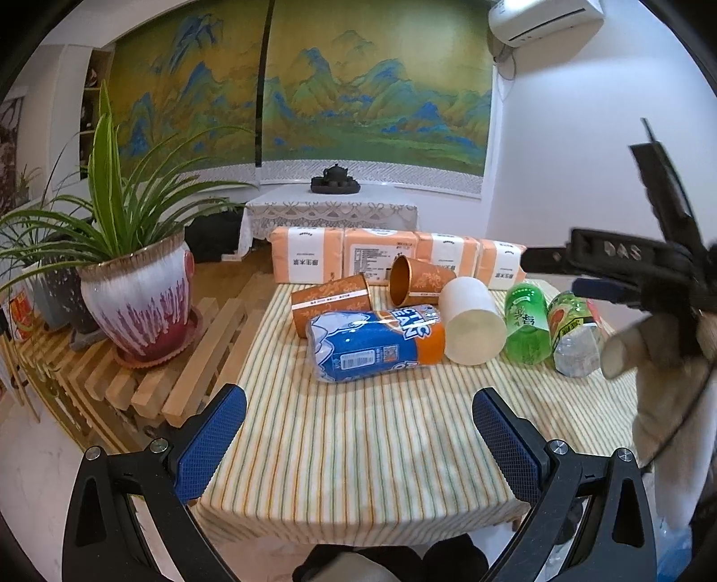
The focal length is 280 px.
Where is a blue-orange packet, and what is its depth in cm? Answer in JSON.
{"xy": [374, 342], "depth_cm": 24.0}
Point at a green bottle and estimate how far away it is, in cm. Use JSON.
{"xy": [526, 328], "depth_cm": 27.7}
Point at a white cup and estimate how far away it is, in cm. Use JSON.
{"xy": [471, 325], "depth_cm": 27.1}
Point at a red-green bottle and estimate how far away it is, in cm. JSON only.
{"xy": [576, 335], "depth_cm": 25.1}
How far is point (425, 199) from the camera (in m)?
1.726
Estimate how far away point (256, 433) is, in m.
0.205
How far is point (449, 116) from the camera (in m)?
1.414
